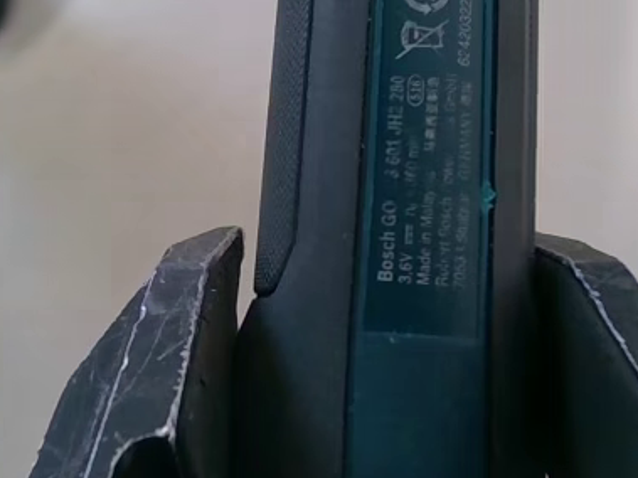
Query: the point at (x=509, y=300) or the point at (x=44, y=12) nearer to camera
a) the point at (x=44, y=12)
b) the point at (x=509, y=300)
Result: b
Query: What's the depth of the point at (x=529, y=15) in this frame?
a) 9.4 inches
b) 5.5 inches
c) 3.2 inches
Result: c
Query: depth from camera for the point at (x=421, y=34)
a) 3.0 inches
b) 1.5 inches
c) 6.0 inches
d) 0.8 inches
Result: a
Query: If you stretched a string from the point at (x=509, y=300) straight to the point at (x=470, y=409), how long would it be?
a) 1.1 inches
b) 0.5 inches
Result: b
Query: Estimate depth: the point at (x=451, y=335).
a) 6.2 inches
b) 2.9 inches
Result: b
